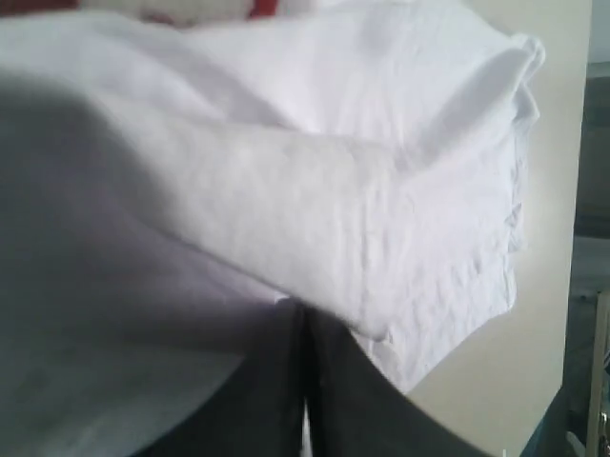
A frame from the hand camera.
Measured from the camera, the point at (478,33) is 33cm away.
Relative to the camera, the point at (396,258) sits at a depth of 26cm.
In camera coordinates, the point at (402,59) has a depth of 25cm.
